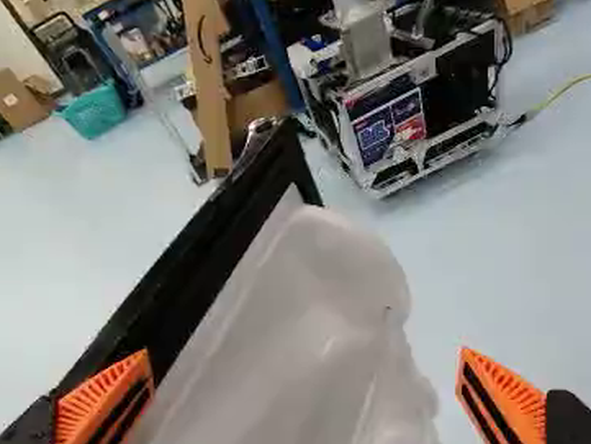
| more distant: pixel (203, 113) or pixel (563, 144) | pixel (203, 113) |
| direct distance pixel (143, 51)–pixel (532, 292) | 427cm |
| estimated depth of pixel (143, 51) | 418cm |
| farther item, pixel (123, 249) vs pixel (90, 94) | pixel (90, 94) |
